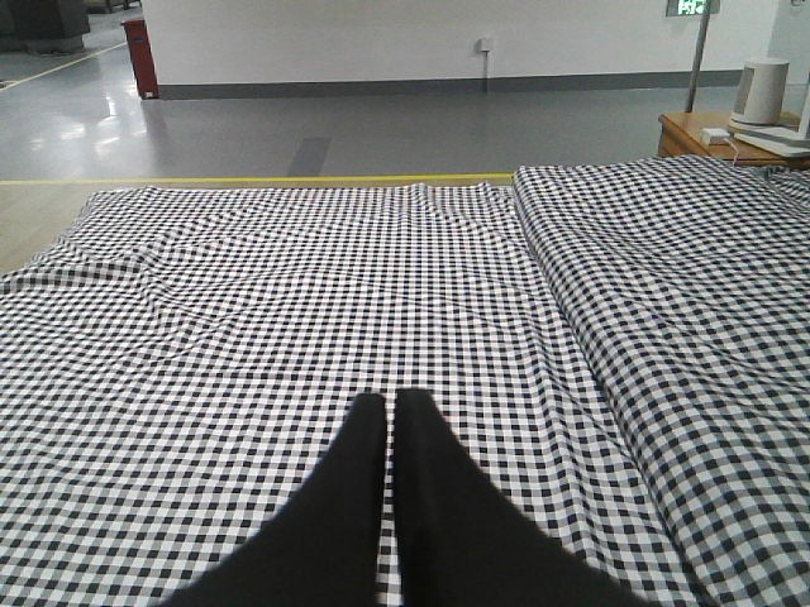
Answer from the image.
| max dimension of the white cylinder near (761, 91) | 17 centimetres |
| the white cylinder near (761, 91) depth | 172 centimetres |
